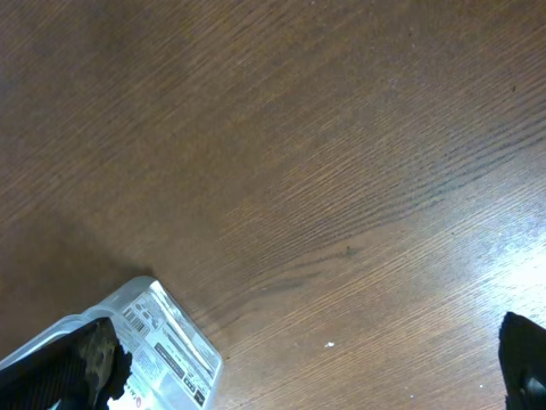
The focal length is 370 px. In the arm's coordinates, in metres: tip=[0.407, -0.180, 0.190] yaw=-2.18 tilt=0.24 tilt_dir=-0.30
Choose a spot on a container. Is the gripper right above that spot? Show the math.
Container: pixel (173, 380)
Where the gripper would land: (315, 198)
Gap right in the image: about -0.094 m
Gap up in the image: about -0.117 m
Image right, in the arm's axes = (cos(yaw), sin(yaw)) = (cos(-2.18), sin(-2.18)) = (-0.572, -0.820)
Image up, in the arm's axes = (-sin(yaw), cos(yaw)) = (0.820, -0.572)
Move = gap right * image right + gap up * image up = -0.094 * (-0.572, -0.820) + (-0.117) * (0.820, -0.572) = (-0.042, 0.144) m
Target = tip + move = (0.407, -0.180) + (-0.042, 0.144) = (0.365, -0.036) m
Length of the move = sqrt((-0.042)^2 + 0.144^2) = 0.150 m
Lined up (within 0.02 m)? 0.150 >= 0.02, so no
